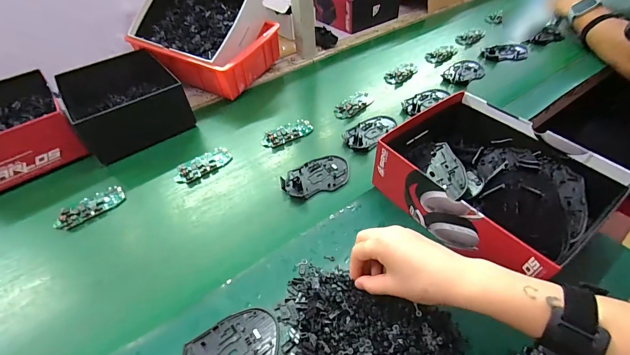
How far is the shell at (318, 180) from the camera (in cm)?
50.7
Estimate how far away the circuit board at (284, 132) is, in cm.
58.7
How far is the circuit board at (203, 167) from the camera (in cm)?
54.0
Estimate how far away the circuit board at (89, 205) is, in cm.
48.5
